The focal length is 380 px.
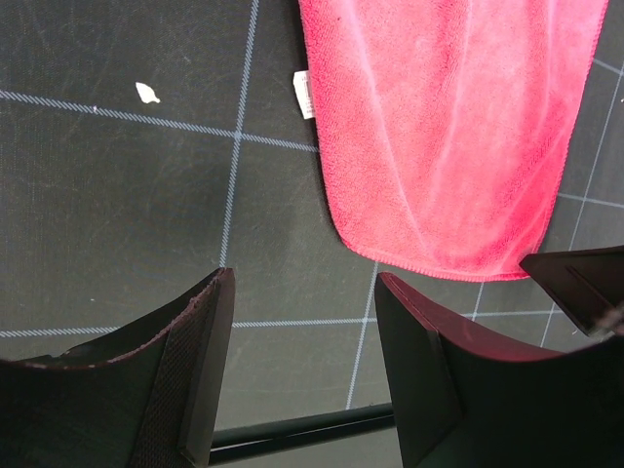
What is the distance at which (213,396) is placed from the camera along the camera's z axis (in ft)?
0.39

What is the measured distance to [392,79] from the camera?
9.17 inches

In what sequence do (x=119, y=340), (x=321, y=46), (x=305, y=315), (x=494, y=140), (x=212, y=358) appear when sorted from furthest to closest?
(x=494, y=140) > (x=305, y=315) > (x=321, y=46) > (x=212, y=358) > (x=119, y=340)

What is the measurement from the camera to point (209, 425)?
0.12 meters

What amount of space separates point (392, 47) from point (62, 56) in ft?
0.57

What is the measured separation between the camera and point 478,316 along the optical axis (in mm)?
318

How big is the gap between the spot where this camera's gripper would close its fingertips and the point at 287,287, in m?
0.09

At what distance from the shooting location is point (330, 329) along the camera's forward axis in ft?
0.84

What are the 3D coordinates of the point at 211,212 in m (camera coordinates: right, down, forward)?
(-0.055, -0.013, 0.206)

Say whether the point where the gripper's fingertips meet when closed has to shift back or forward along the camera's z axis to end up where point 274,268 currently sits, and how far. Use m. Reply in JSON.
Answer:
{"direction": "forward", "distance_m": 0.080}

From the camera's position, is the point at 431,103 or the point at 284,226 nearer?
the point at 284,226

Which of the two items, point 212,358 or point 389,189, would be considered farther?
point 389,189

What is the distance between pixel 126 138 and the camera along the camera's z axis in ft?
0.59

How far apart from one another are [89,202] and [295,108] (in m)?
0.12

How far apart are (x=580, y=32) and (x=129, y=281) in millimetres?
358

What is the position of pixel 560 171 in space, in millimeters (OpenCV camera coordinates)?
(206, -54, 316)

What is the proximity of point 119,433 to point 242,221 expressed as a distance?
0.518ft

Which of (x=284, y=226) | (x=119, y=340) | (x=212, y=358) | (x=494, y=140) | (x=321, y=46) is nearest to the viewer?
(x=119, y=340)

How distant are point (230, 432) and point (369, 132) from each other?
8.14 inches

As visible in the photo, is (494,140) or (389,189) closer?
(389,189)

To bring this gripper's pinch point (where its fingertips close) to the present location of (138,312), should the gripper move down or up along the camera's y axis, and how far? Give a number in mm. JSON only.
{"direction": "down", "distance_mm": 22}

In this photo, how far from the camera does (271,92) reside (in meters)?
0.20

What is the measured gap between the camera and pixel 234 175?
0.21 meters

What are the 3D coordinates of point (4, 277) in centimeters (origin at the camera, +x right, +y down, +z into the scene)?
(-14.1, 1.9, 17.3)

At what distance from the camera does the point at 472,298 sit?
0.31 m

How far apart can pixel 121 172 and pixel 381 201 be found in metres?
0.15

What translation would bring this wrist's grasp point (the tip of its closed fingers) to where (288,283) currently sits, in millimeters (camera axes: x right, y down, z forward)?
(-12, 11, 86)
